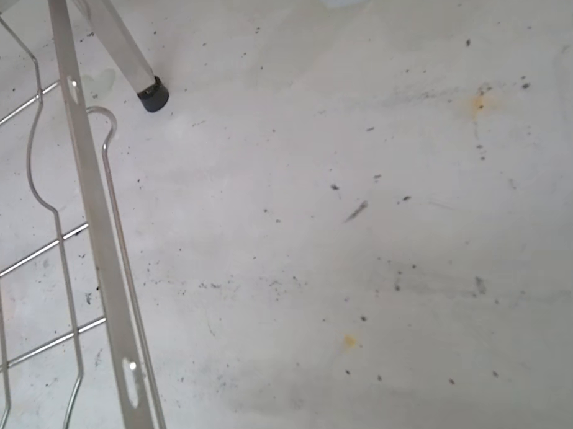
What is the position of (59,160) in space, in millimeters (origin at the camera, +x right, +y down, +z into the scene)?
(-140, -32, 238)

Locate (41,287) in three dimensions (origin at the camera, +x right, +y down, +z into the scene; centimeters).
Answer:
(-13.4, 3.7, 20.3)

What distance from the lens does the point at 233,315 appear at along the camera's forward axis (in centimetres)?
17.6

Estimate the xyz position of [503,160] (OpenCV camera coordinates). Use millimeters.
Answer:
(76, -17, 182)

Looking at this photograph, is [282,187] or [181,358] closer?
[181,358]

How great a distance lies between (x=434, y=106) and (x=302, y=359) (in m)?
0.111

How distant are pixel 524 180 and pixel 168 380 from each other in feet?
0.503

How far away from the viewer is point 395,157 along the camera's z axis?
7.53 inches

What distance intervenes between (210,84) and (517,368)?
0.588 feet

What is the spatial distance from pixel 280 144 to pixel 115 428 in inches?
5.65

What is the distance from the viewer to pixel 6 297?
205 mm

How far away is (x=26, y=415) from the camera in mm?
174

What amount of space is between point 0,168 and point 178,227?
0.493 ft

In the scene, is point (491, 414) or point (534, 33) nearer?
point (491, 414)

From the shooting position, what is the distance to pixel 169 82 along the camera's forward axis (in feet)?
0.787

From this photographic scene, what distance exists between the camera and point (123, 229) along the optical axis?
20.6 centimetres

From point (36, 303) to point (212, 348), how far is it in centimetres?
10.7

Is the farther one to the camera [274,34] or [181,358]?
[274,34]

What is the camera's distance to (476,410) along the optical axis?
0.149 meters

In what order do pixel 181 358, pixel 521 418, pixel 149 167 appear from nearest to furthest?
1. pixel 521 418
2. pixel 181 358
3. pixel 149 167

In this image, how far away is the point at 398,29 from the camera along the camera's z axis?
21.7 cm

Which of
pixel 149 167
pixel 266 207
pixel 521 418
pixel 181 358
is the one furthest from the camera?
pixel 149 167

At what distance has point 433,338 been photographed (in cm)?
16.0
